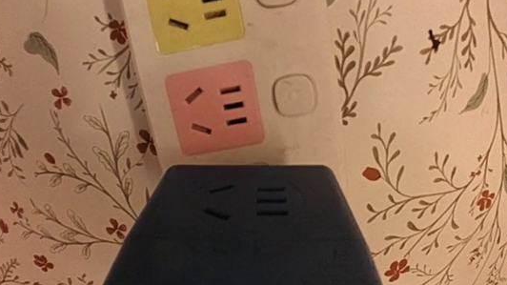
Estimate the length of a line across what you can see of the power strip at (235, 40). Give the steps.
Real size ≈ 7.4 cm
Opposite edges: (136, 56), (328, 26)
Size in the image = sqrt((328 - 136)^2 + (56 - 26)^2) = 194 px
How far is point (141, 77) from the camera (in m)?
0.121
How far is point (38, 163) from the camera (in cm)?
16.6
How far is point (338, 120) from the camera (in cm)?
12.6
